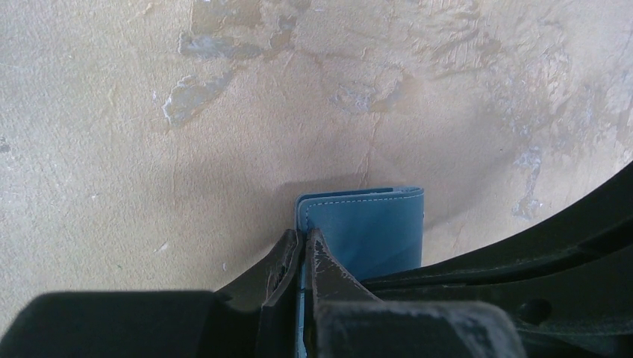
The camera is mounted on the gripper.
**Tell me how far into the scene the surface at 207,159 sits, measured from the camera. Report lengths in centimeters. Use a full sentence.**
The image puts the surface at 207,159 at a depth of 13.8 cm.

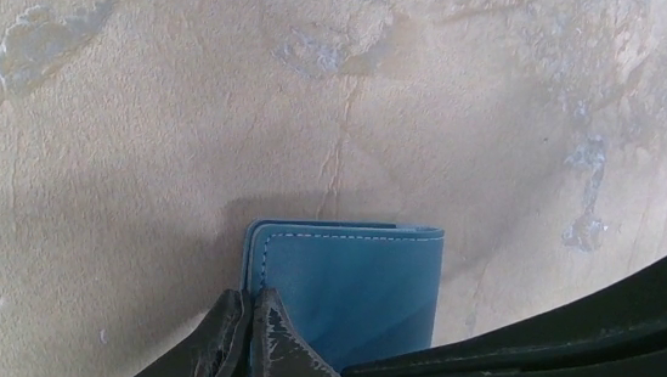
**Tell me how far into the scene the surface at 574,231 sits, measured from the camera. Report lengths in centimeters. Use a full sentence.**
The image puts the surface at 574,231 at a depth of 26.0 cm.

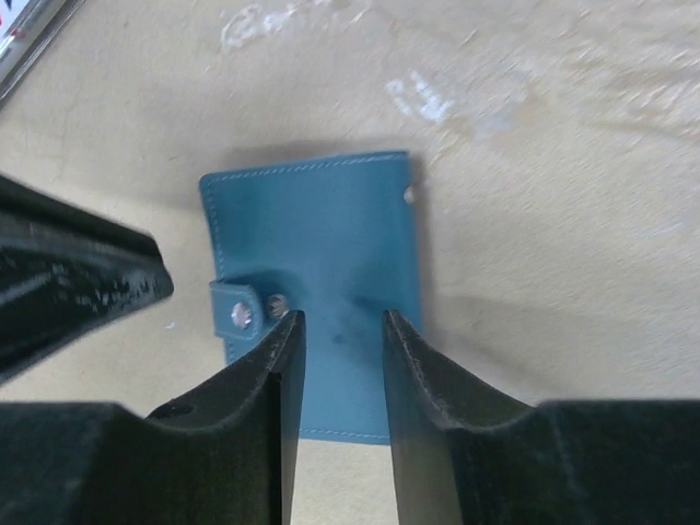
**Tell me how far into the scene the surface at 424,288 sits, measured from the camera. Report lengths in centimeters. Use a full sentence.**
The image puts the surface at 424,288 at a depth of 17.3 cm.

